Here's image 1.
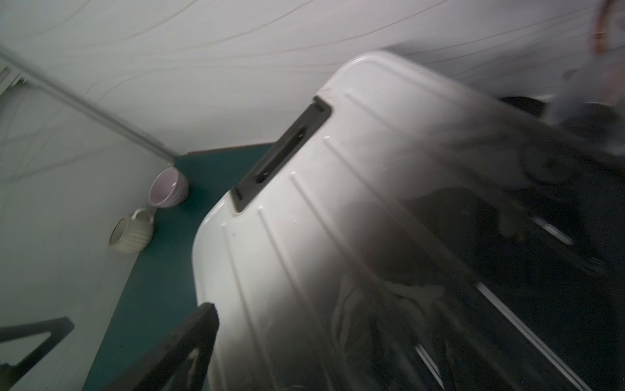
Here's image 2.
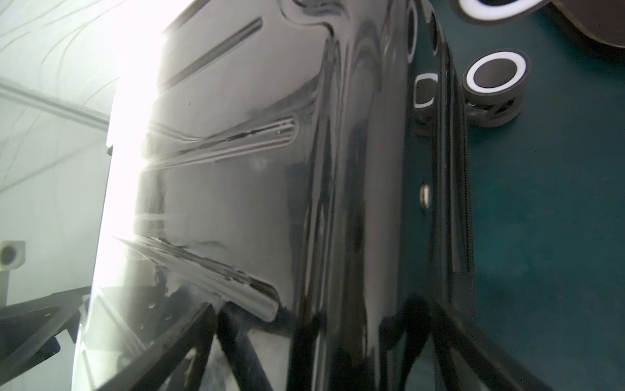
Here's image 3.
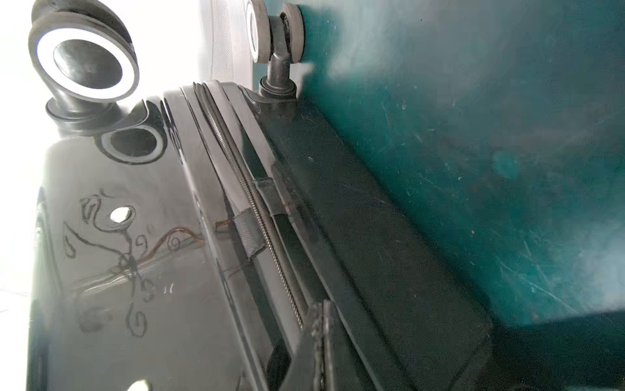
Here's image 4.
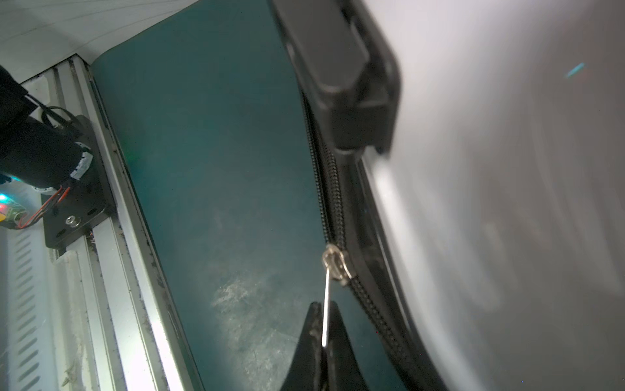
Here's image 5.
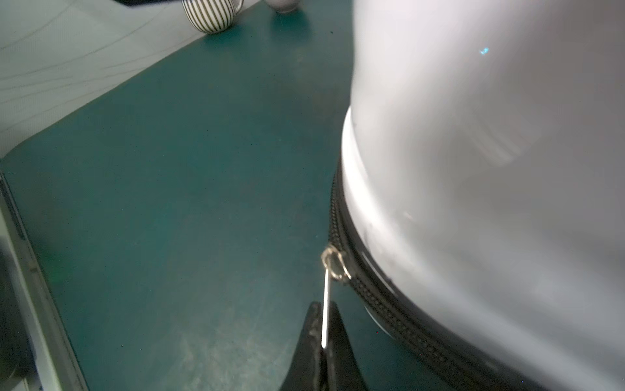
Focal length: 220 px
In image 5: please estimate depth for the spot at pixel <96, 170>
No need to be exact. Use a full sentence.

The spot at pixel <96, 170> lies at roughly 308 mm from the camera.

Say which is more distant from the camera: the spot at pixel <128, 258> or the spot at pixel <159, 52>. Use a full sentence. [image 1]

Measured from the camera, the farther of the spot at pixel <128, 258> and the spot at pixel <159, 52> is the spot at pixel <128, 258>.

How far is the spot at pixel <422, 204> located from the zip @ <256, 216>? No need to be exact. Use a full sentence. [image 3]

Between the spot at pixel <422, 204> and the zip @ <256, 216>, the distance is 121 mm.

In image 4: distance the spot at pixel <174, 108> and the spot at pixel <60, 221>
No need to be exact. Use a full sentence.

A straight line from the spot at pixel <174, 108> to the spot at pixel <60, 221> would be 184 mm long.

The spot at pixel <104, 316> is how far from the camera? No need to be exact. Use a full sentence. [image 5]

Looking through the camera, the spot at pixel <104, 316> is about 202 mm away.

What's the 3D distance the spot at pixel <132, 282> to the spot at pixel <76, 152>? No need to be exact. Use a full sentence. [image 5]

The actual distance between the spot at pixel <132, 282> and the spot at pixel <76, 152> is close to 258 mm.

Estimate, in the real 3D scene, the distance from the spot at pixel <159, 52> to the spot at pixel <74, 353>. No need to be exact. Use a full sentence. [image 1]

The distance of the spot at pixel <159, 52> from the spot at pixel <74, 353> is about 722 mm.

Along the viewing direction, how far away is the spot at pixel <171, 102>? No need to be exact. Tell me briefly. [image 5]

The spot at pixel <171, 102> sits 378 mm from the camera.

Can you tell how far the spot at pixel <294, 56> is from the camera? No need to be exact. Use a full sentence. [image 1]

Looking through the camera, the spot at pixel <294, 56> is about 392 mm away.

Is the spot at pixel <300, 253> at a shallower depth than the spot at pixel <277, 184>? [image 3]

yes

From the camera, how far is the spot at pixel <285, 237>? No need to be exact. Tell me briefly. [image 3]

The spot at pixel <285, 237> sits 136 mm from the camera.

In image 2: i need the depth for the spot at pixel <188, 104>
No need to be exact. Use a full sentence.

Seen from the camera, the spot at pixel <188, 104> lies at a depth of 149 mm.

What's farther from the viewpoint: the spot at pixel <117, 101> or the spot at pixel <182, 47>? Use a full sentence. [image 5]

For the spot at pixel <117, 101> versus the spot at pixel <182, 47>, the deeper object is the spot at pixel <182, 47>.

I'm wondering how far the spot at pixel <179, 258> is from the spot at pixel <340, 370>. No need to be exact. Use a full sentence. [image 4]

distance from the spot at pixel <340, 370> to the spot at pixel <179, 258> is roughly 215 mm

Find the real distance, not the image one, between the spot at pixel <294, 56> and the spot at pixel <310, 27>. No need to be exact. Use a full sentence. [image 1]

The real-world distance between the spot at pixel <294, 56> and the spot at pixel <310, 27> is approximately 56 mm.

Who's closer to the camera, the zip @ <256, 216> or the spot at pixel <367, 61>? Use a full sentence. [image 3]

Of the spot at pixel <367, 61> and the zip @ <256, 216>, the one nearer the lens is the zip @ <256, 216>.

